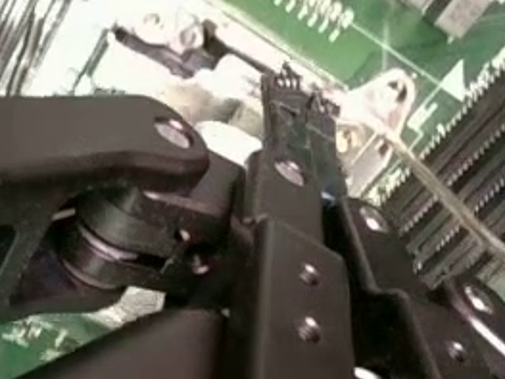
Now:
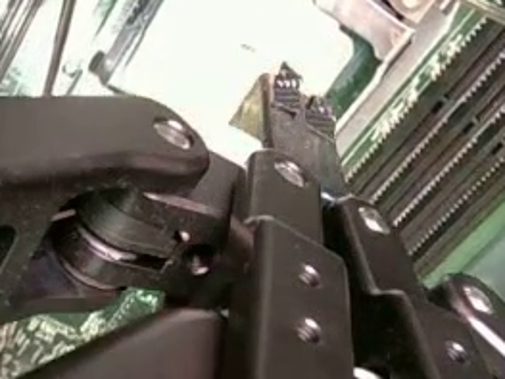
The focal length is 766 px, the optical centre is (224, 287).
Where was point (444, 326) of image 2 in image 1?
on the gripper
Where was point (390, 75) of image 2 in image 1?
hidden
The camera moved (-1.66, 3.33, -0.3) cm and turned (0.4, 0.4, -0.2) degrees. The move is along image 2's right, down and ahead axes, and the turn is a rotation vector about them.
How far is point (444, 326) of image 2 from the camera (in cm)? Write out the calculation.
Match in image 1: it moves with the camera, so can't triangulate
Estimated depth: about 10.6 cm
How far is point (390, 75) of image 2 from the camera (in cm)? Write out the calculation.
Match in image 1: hidden, so can't triangulate
Estimated depth: about 18.1 cm
